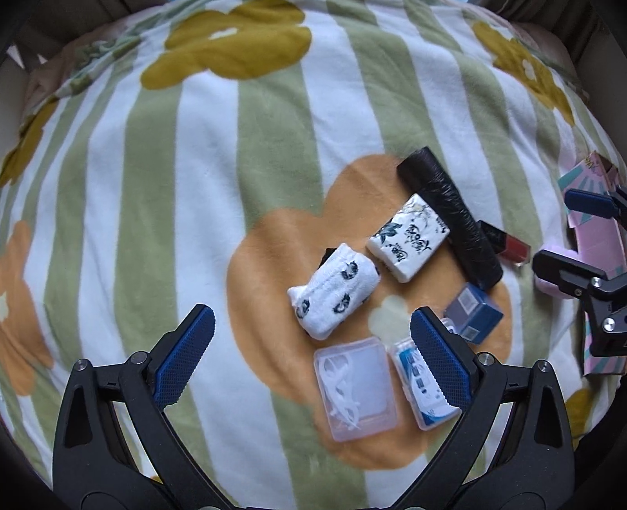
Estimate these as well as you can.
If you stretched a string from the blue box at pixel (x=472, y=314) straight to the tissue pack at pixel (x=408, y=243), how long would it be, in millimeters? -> I get 82 millimeters.
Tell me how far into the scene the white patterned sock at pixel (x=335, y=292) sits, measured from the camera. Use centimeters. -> Depth: 15.8 centimeters.
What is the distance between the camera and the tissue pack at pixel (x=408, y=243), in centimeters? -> That's 18.2 centimeters.
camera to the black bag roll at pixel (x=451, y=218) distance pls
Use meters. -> Depth: 0.190 meters.
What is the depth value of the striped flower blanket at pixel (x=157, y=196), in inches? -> Its depth is about 7.6 inches.
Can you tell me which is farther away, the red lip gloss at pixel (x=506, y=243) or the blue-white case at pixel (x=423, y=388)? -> The red lip gloss, it's more distant.
